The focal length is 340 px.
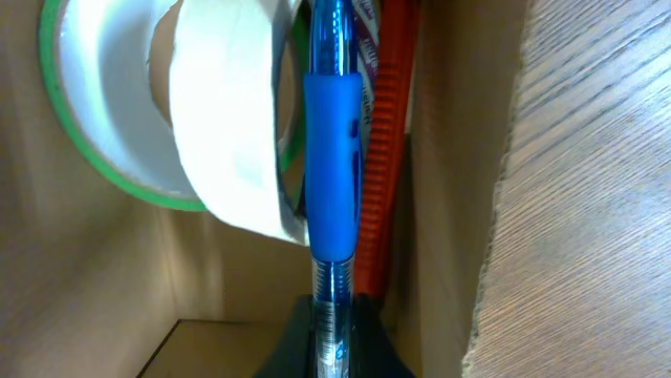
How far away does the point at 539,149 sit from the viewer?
0.160m

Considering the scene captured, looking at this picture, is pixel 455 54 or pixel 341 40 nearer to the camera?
pixel 341 40

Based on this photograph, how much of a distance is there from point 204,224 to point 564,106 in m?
0.184

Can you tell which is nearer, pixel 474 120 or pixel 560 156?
pixel 474 120

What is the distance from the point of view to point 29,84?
10.8 cm

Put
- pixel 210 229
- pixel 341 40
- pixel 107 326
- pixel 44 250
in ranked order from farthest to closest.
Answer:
pixel 210 229, pixel 107 326, pixel 44 250, pixel 341 40

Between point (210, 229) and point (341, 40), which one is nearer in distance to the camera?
point (341, 40)

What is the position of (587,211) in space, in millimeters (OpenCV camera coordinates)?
(125, 11, 168)

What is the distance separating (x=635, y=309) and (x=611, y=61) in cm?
13.5

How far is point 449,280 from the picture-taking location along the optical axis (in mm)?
97

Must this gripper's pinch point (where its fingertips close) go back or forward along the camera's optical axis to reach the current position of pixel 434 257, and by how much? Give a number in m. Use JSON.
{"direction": "forward", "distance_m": 0.020}

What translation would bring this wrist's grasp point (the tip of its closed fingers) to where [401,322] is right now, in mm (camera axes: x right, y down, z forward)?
(35, 36, 84)

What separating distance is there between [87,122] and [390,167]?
11.2 cm

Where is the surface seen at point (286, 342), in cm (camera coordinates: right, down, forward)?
(-1.0, 3.0, 6.7)

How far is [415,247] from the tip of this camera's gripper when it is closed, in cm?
6.5

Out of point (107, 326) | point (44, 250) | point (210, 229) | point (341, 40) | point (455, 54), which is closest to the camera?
point (341, 40)

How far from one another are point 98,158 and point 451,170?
11.8cm

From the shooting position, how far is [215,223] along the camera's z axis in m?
0.180

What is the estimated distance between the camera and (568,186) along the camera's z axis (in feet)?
0.541

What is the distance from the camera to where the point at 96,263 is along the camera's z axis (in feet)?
0.460

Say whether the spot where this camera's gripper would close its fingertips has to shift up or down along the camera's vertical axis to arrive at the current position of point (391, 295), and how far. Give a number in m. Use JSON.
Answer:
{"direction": "down", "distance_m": 0.023}

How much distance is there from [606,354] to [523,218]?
0.342 feet

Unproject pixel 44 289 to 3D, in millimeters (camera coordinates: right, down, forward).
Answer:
(-102, 34, 117)

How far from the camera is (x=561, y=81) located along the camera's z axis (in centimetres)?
15.0

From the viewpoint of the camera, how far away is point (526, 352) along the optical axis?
0.650 feet

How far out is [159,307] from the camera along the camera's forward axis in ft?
0.606

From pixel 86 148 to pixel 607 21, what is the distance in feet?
0.687
